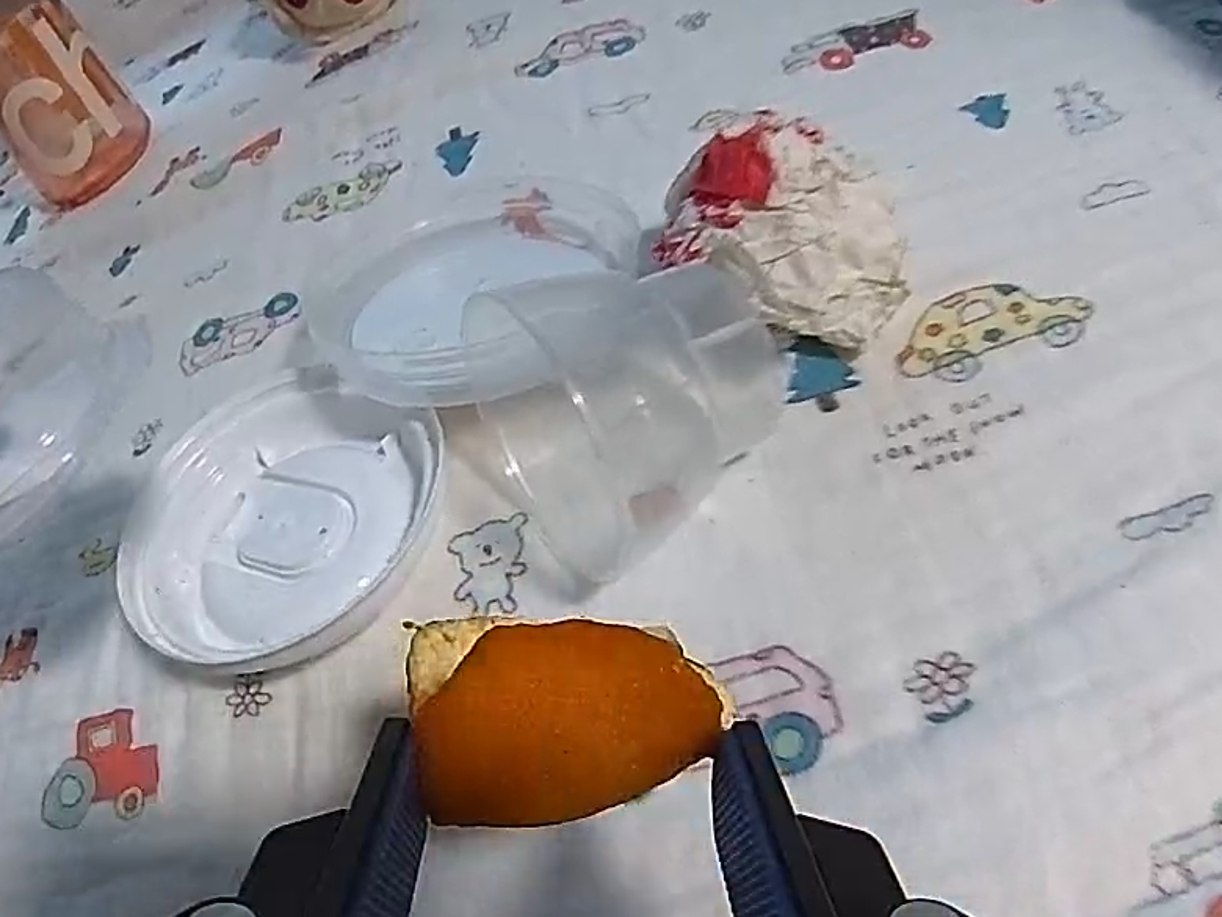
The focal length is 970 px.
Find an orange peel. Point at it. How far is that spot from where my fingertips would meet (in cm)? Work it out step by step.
Where the fingertips would meet: at (569, 772), depth: about 12.9 cm
Orange peel: at (566, 718), depth: about 11.5 cm
Forward = object depth - fingertip depth = 11.5 - 12.9 = -1.4 cm
Right of the fingertips: about -0.1 cm
Down from the fingertips: about -1.1 cm
Straight-line distance = sqrt(forward^2 + right^2 + down^2) = sqrt((-1.4)^2 + (-0.1)^2 + (-1.1)^2) = 1.8 cm
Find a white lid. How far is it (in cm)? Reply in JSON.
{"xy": [284, 538], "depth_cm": 25.1}
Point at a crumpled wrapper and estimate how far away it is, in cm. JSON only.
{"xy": [793, 232], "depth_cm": 20.0}
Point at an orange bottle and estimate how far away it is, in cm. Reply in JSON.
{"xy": [18, 44], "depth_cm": 38.5}
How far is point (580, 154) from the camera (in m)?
0.31
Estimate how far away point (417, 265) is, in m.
0.30
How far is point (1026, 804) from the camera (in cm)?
14.9
